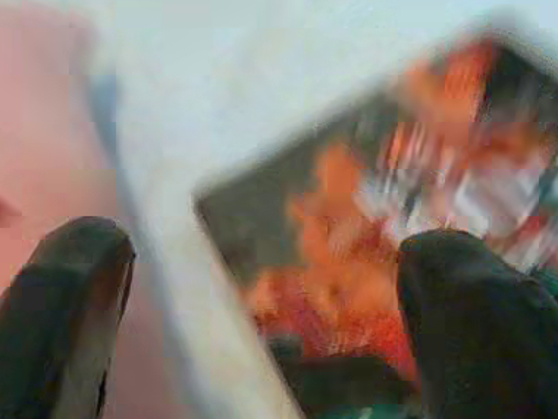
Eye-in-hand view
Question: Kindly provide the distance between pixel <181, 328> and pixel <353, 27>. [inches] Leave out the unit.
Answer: 6.0

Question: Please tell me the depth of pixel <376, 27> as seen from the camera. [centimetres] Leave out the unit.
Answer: 26.2

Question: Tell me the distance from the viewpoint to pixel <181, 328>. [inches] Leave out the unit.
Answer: 7.5

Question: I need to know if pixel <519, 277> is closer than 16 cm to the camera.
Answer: Yes

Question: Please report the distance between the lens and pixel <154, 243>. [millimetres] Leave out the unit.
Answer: 215

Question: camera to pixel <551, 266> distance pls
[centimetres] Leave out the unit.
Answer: 17.7

